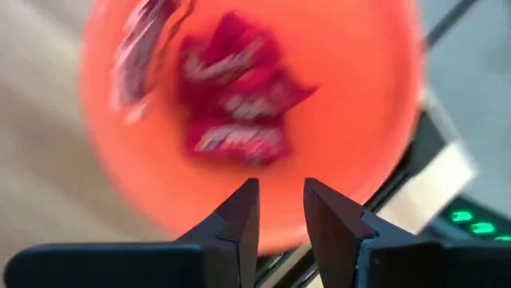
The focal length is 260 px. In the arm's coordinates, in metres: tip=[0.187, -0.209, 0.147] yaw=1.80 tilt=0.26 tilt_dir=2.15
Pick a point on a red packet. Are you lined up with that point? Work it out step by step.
Red packet: at (222, 139)
Going straight down, the gripper lands at: (247, 140)
Offset right in the image ≈ -0.018 m
Offset up in the image ≈ 0.002 m
Image right, in the arm's axes = (cos(yaw), sin(yaw)) = (cos(1.80), sin(1.80)) = (-0.227, 0.974)
Image up, in the arm's axes = (-sin(yaw), cos(yaw)) = (-0.974, -0.227)
Move = offset right × image right + offset up × image up = -0.018 × (-0.227, 0.974) + 0.002 × (-0.974, -0.227) = (0.002, -0.018) m
Goal = tip + move = (0.187, -0.209) + (0.002, -0.018) = (0.189, -0.227) m
Length of the move = √(0.002² + (-0.018)²) = 0.018 m
Lined up (within 0.02 m)? 0.018 < 0.02, so yes
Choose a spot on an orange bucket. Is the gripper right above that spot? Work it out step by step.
Orange bucket: at (348, 40)
Going straight down, the gripper lands at: (247, 140)
Offset right in the image ≈ 0.065 m
Offset up in the image ≈ 0.068 m
Image right, in the arm's axes = (cos(yaw), sin(yaw)) = (cos(1.80), sin(1.80)) = (-0.227, 0.974)
Image up, in the arm's axes = (-sin(yaw), cos(yaw)) = (-0.974, -0.227)
Move = offset right × image right + offset up × image up = 0.065 × (-0.227, 0.974) + 0.068 × (-0.974, -0.227) = (-0.081, 0.048) m
Goal = tip + move = (0.187, -0.209) + (-0.081, 0.048) = (0.106, -0.161) m
Length of the move = √((-0.081)² + 0.048²) = 0.094 m
Lined up (within 0.02 m)? 0.094 ≥ 0.02, so no
